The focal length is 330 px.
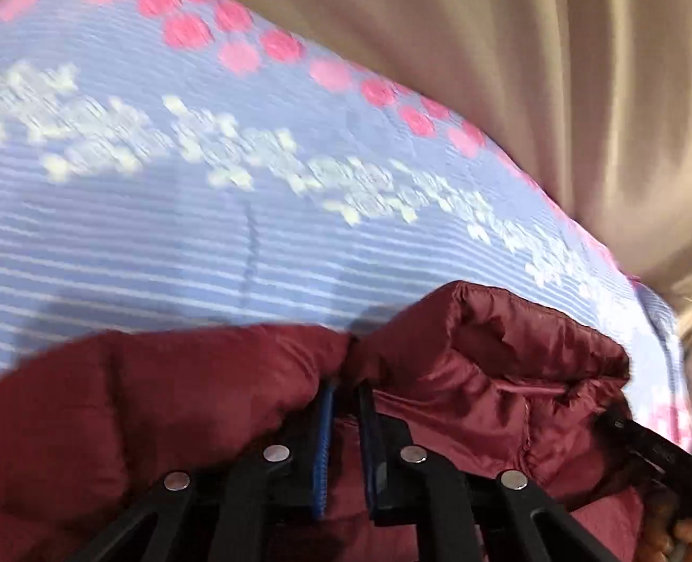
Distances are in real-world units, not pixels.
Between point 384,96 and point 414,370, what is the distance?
0.19 m

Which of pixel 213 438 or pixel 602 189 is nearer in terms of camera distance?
pixel 213 438

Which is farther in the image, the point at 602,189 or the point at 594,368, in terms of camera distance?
the point at 602,189

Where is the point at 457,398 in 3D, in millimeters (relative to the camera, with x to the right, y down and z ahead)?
(44, 46, 118)

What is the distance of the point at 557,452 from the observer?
5.27 inches

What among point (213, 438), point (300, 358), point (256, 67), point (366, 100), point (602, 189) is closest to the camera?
point (213, 438)

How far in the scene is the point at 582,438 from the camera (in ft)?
0.48

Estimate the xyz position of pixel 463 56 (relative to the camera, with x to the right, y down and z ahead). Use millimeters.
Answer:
(93, -183, 204)

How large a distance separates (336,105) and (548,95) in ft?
0.68

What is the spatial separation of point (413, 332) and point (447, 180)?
0.384 feet

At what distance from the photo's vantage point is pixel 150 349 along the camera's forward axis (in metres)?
0.08

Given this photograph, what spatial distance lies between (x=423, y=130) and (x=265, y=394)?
201 millimetres

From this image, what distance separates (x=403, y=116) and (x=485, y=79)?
0.329ft

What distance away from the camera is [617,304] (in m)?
0.34

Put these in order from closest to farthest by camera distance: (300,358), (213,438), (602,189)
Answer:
(213,438), (300,358), (602,189)

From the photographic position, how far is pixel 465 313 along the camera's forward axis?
0.379 ft

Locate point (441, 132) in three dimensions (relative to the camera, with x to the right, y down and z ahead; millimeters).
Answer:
(71, -113, 221)

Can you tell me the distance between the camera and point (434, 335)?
10.9cm

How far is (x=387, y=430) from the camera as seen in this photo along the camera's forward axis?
0.08 meters

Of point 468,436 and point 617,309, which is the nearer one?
point 468,436

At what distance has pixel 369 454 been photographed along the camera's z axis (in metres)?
0.07

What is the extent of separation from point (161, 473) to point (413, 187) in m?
0.16

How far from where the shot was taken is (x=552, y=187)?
0.33 metres
